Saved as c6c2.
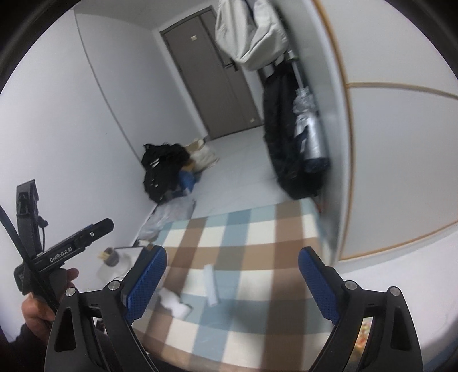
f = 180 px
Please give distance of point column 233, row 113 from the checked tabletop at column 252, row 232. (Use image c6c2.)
227.5 cm.

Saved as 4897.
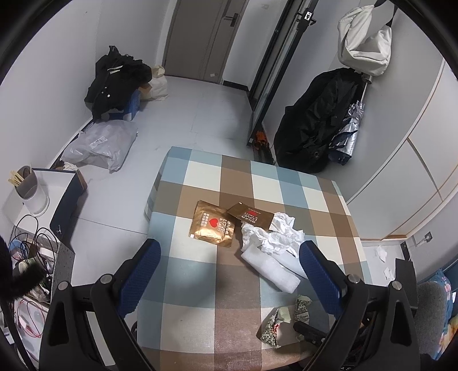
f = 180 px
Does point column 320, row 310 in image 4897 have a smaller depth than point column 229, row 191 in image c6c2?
Yes.

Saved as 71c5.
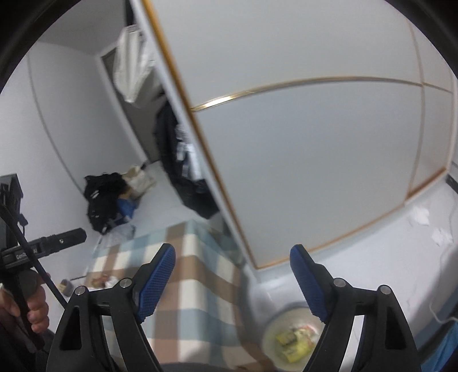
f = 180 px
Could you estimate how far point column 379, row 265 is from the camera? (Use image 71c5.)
51.4 cm.

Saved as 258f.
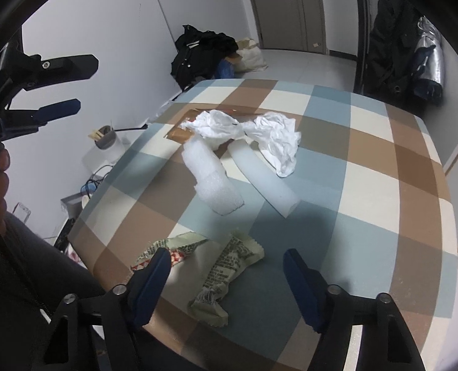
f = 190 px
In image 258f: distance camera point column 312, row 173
16.3 cm.

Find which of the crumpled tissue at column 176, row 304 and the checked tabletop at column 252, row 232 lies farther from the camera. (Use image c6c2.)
The checked tabletop.

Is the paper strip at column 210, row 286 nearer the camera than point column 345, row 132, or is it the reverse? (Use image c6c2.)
Point column 345, row 132.

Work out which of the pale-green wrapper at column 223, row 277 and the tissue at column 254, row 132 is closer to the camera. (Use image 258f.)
The pale-green wrapper.

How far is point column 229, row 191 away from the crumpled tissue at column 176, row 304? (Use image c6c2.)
107.5 cm.

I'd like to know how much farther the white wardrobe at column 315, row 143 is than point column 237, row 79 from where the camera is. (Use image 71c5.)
8.5 cm.

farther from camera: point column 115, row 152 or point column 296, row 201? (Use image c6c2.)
Point column 115, row 152.

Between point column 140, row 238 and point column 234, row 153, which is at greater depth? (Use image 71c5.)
Point column 140, row 238.

